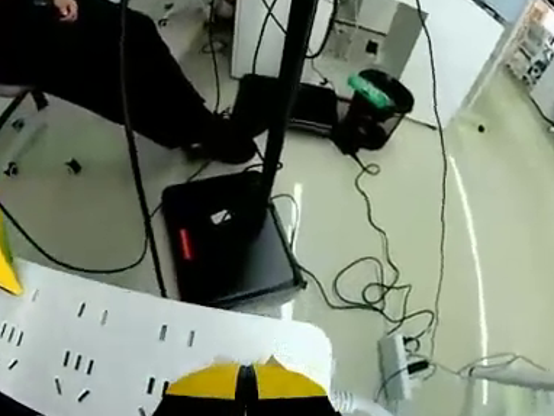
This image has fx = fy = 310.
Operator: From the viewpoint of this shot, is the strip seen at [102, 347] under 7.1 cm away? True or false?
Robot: False.
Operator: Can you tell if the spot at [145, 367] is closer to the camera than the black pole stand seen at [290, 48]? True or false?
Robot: True.
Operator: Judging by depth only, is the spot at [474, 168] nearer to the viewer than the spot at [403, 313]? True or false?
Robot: False.
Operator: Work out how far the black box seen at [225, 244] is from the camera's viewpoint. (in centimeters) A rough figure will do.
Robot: 93
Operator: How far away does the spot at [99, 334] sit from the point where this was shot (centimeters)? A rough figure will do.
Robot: 11
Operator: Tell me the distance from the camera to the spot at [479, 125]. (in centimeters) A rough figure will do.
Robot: 175
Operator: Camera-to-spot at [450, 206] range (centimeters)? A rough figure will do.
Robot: 127
